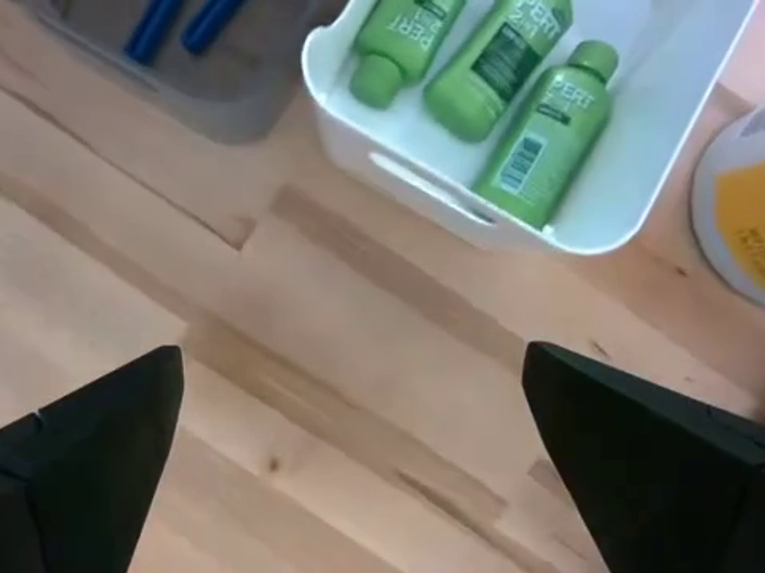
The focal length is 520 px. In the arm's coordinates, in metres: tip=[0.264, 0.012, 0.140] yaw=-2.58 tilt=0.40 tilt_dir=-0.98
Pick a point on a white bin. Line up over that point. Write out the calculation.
White bin: at (673, 118)
Spot straight below the gripper: (343, 335)
Gap right in the picture: about 0.128 m
Gap up in the picture: about 0.089 m
Picture right, in the arm's axes = (cos(yaw), sin(yaw)) = (cos(-2.58), sin(-2.58)) = (-0.846, -0.533)
Picture up, in the arm's axes = (-sin(yaw), cos(yaw)) = (0.533, -0.846)
Move = gap right * picture right + gap up * picture up = 0.128 * (-0.846, -0.533) + 0.089 * (0.533, -0.846) = (-0.061, -0.144) m
Target = tip + move = (0.264, 0.012) + (-0.061, -0.144) = (0.203, -0.132) m
Distance to move = sqrt((-0.061)^2 + (-0.144)^2) = 0.156 m
Lined up before the move (within 0.02 m)? 0.156 >= 0.02, so no
